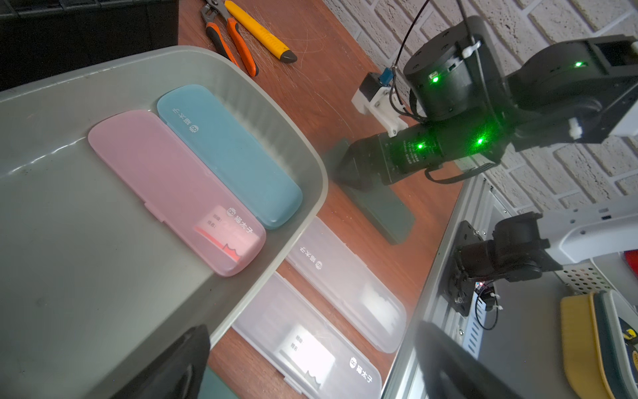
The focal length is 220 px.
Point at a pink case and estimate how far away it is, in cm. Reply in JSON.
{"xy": [182, 193], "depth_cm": 25.9}
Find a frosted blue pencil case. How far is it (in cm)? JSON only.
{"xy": [191, 110], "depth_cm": 29.7}
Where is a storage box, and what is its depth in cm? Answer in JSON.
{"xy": [107, 287], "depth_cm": 21.2}
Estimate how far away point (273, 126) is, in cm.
32.0
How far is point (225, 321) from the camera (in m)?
0.20
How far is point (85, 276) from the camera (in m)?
0.21
